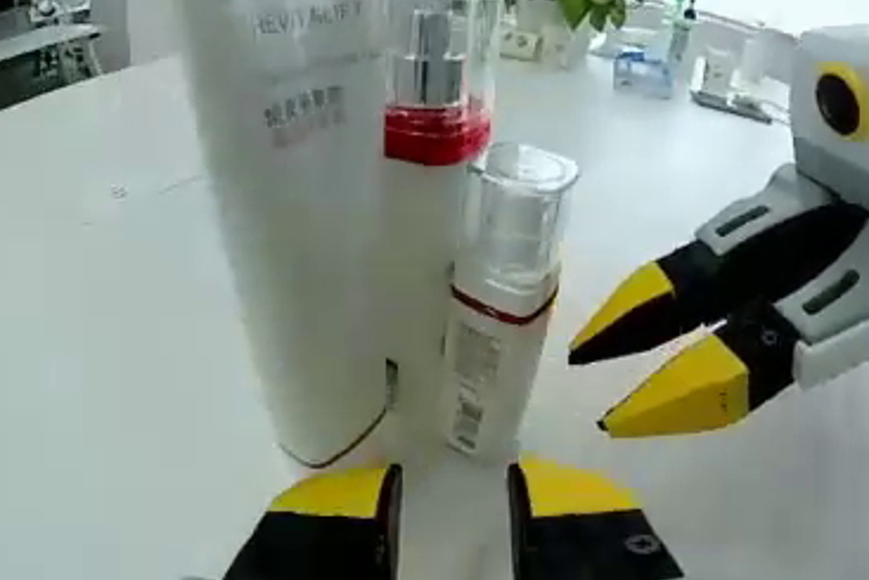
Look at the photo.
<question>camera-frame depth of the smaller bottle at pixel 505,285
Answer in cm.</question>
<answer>14.0 cm</answer>
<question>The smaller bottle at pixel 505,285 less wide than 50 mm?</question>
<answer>yes</answer>
